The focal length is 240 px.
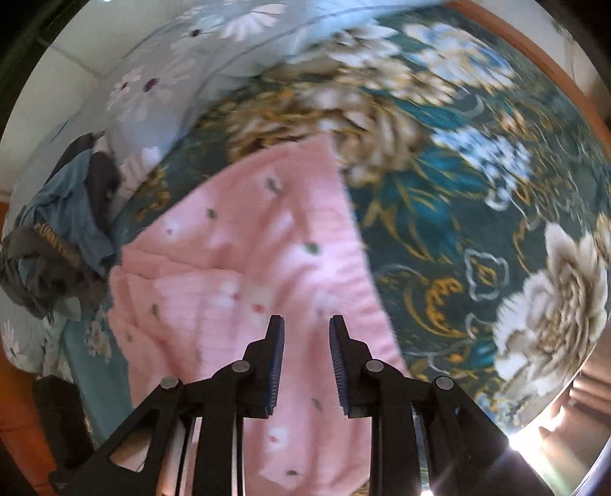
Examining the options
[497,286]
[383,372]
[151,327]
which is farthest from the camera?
[151,327]

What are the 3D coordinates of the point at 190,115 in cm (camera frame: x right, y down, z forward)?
(-16.5, -21.4, 26.4)

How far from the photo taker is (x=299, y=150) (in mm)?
201

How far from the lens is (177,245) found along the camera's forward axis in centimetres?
26.3

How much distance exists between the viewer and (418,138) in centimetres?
21.0

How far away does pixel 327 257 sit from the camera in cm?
19.2

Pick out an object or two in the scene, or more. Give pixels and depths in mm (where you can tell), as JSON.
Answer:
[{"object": "pale flowered pillow", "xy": [199, 69]}, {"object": "flowered bedspread", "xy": [477, 214], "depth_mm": 189}]

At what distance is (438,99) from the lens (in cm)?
20.3

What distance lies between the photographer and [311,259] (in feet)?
0.630

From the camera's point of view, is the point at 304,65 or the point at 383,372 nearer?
the point at 383,372

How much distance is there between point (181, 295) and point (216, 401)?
18.7 cm

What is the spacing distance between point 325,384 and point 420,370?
3.66 inches

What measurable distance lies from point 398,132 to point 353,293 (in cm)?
18.2

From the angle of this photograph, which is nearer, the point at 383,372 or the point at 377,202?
the point at 383,372

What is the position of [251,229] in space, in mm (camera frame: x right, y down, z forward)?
(-53, -32, 228)

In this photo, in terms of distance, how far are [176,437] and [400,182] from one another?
0.822ft

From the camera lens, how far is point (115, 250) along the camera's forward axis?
31.9cm

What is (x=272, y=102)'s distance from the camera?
25.8 centimetres
